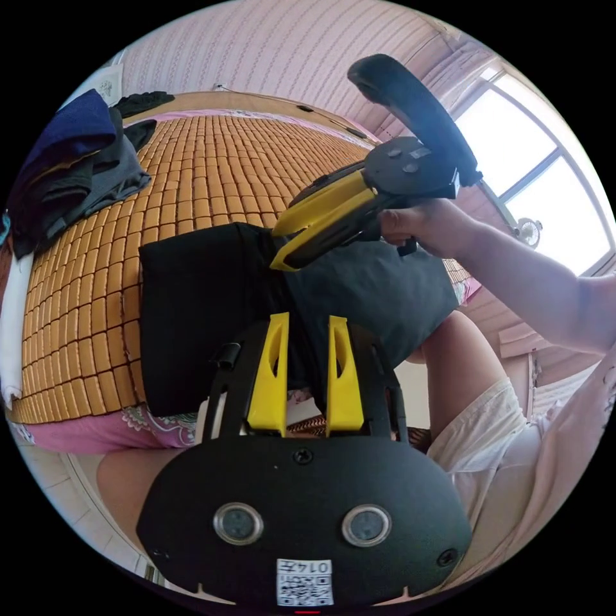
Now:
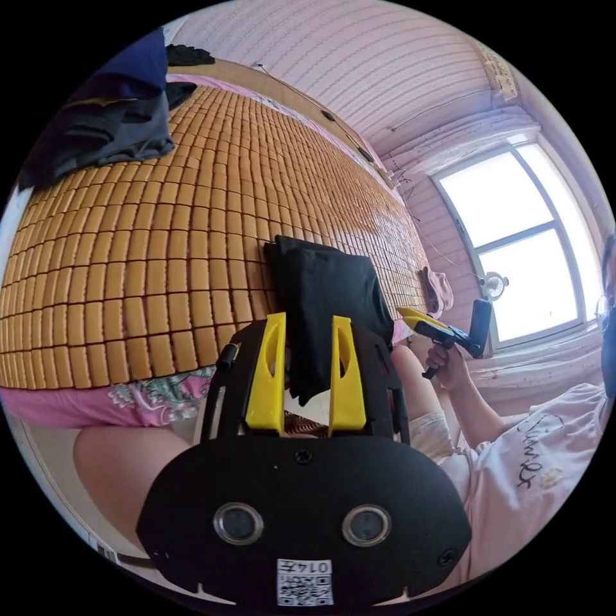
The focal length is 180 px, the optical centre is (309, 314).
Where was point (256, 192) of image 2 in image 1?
[241, 191]
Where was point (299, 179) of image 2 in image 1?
[288, 168]
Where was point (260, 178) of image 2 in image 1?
[243, 178]
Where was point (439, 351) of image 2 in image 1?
moved
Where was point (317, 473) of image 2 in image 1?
on the gripper
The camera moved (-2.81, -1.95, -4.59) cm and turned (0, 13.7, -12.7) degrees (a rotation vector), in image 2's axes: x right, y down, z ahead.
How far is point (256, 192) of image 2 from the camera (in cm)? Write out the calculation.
Match in image 1: (241, 191)
Lens distortion: too large to triangulate
Estimated depth ~ 26.7 cm
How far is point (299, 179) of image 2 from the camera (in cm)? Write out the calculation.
Match in image 1: (288, 168)
Lens distortion: too large to triangulate
Estimated depth ~ 37.0 cm
